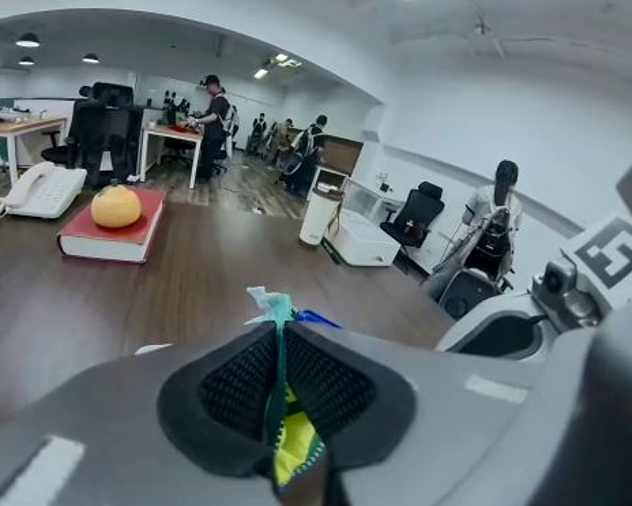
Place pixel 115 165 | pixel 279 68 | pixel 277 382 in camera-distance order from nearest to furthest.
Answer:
pixel 277 382
pixel 115 165
pixel 279 68

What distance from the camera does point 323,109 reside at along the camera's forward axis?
163.17 inches

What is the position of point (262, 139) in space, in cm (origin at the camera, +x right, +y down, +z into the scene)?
(-143.5, -314.2, 498.3)

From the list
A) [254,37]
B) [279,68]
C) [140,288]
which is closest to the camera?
[140,288]

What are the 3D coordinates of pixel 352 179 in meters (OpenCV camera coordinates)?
(0.626, -1.211, 3.278)

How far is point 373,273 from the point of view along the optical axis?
638 millimetres

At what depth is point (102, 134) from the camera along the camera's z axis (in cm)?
82.3

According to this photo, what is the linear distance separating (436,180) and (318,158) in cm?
207.1

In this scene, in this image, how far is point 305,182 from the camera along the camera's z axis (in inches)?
151.74

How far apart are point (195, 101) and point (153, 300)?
6.045 metres

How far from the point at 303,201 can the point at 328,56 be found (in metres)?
2.411

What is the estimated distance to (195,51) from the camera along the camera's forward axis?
10.075 ft

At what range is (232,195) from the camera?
2721mm

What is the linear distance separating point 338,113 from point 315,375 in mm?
4822

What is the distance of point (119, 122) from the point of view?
2.918ft

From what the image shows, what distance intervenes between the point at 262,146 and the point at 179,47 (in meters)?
3.587

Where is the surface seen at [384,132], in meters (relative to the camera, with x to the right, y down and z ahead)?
(1.221, -1.966, 3.060)

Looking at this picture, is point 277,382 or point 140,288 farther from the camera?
point 140,288

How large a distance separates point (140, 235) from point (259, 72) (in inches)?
244.61

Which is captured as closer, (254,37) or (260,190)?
(254,37)

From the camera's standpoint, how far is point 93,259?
0.246 m

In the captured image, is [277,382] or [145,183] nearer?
[277,382]

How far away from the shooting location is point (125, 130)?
98.9 cm
